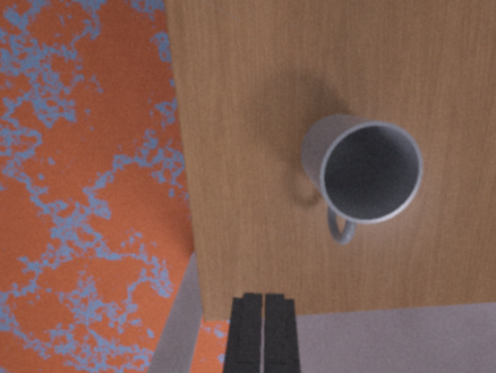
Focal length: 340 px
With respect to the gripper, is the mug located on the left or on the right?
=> right
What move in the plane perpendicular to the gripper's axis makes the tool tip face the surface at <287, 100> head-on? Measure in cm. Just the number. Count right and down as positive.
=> (+2.0, -5.3)
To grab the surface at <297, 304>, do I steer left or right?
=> right
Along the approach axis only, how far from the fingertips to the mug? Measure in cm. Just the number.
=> 23.1
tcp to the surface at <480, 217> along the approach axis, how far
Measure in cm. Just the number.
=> 23.4
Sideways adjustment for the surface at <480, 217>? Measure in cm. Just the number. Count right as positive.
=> +25.0
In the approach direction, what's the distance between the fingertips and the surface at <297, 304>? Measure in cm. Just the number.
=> 20.7
